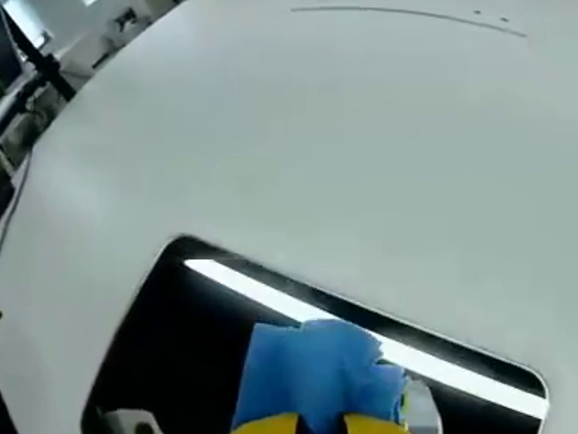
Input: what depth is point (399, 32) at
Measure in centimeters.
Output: 28.1 cm
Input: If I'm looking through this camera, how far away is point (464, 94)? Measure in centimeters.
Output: 20.8 cm
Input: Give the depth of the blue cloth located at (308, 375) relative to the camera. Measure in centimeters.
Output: 10.2 cm
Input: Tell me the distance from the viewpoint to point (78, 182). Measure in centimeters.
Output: 31.2 cm
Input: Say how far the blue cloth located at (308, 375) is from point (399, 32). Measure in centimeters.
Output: 32.7 cm
